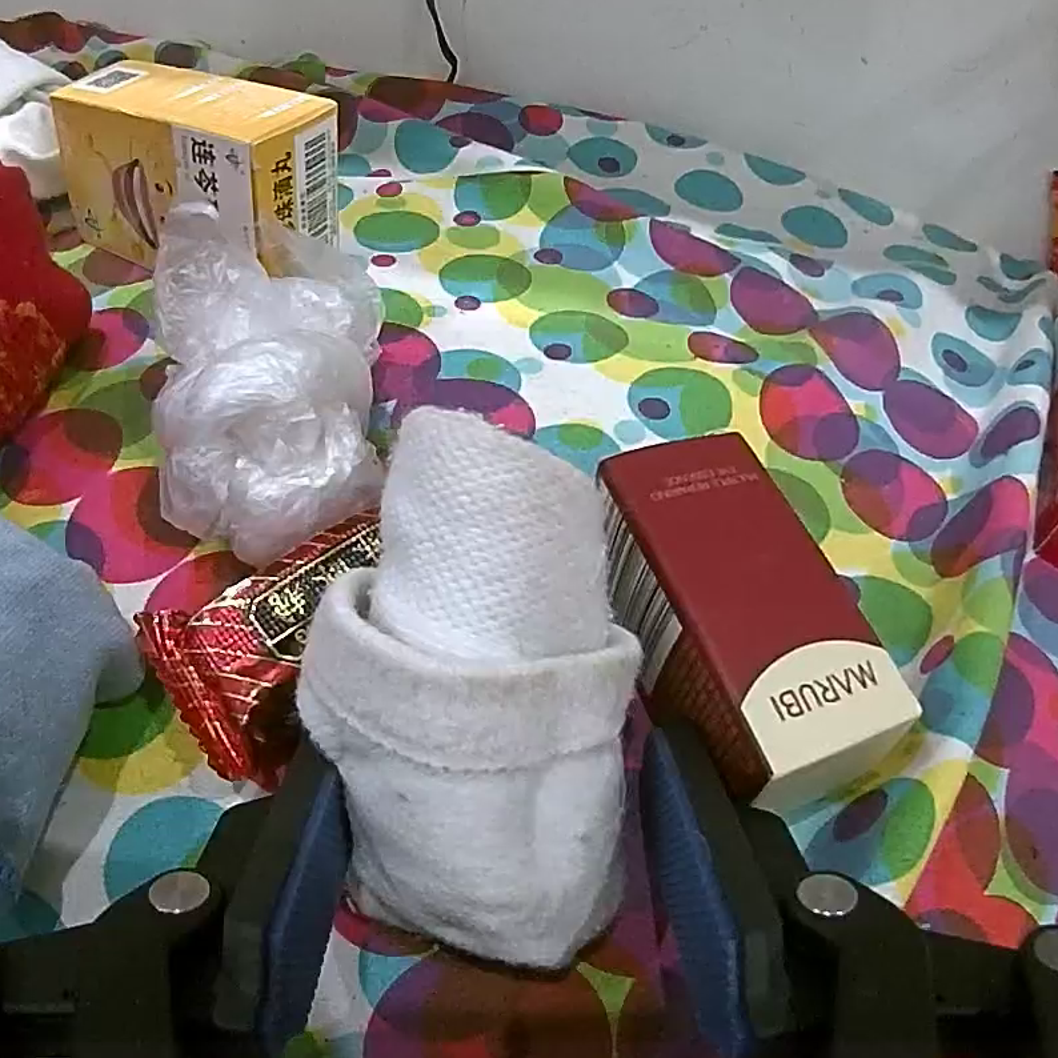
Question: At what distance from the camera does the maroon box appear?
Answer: about 11.7 centimeters

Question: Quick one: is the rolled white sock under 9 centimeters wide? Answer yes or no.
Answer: yes

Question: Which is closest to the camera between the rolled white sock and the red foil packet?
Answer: the rolled white sock

